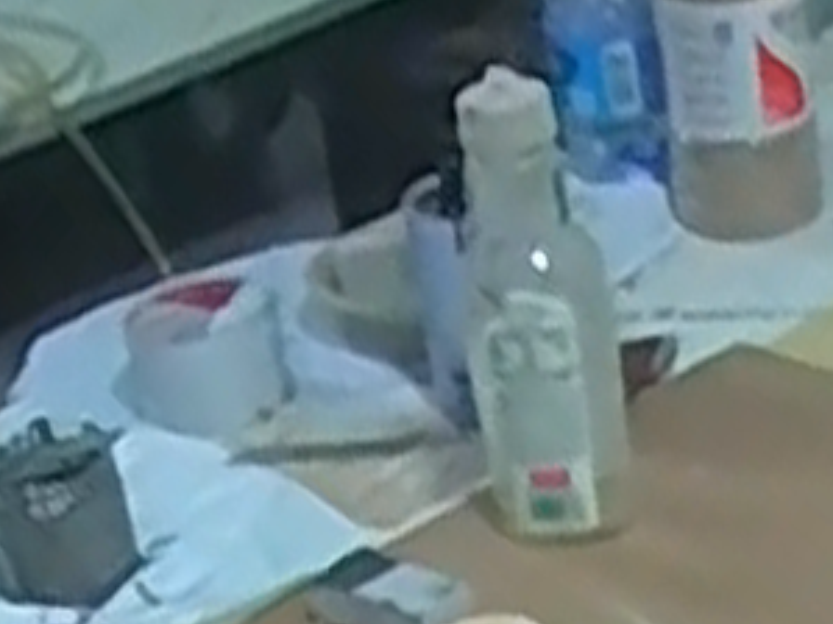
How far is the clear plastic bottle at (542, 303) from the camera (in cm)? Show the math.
Endpoints: (501, 66), (569, 541)
Physical size: about 20.9 cm
Size in pixels = sqrt((569 - 501)^2 + (541 - 66)^2) = 480 px
Focal length: about 2190 px
Depth = focal length * physical size / size in pixels = 2190 * 20.9 / 480 = 95.4 cm
